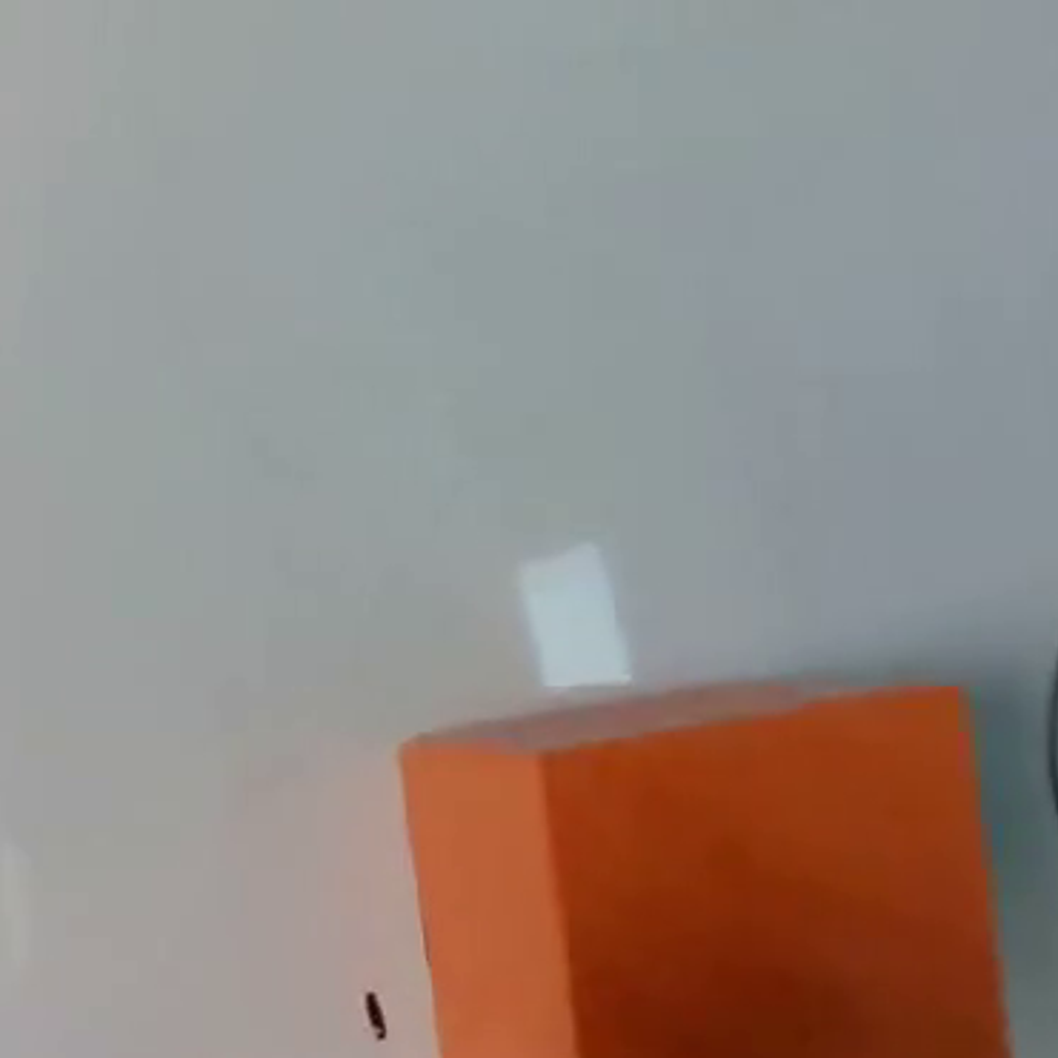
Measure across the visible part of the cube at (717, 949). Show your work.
True span ≈ 6.8 cm
Edge pixels: (432, 985), (994, 915)
Span in pixels = sqrt((994 - 432)^2 + (985 - 915)^2) = 566 px
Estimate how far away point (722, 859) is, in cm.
18.1
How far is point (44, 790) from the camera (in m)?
0.218
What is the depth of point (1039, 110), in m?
0.260
